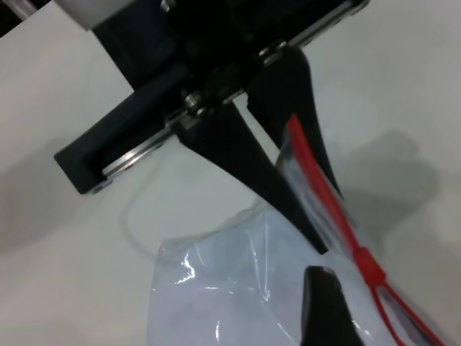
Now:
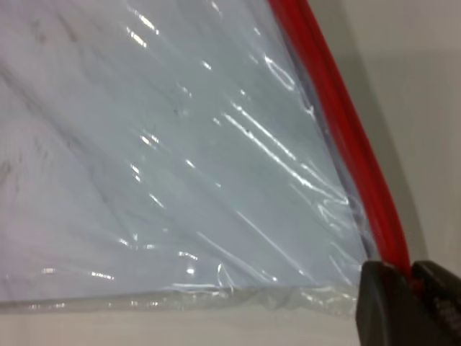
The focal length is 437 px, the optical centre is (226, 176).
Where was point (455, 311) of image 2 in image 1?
on the gripper
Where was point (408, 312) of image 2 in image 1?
on the gripper
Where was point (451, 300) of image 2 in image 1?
on the gripper
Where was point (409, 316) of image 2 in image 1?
on the gripper
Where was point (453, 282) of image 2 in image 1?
on the gripper
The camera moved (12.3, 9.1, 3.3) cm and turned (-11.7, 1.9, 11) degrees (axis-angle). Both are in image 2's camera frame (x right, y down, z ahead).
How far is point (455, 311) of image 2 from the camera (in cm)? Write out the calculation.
Match in image 1: it moves with the camera, so can't triangulate
Estimated depth ~ 10.4 cm
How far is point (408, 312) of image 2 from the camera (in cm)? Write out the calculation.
Match in image 1: it moves with the camera, so can't triangulate
Estimated depth ~ 9.9 cm
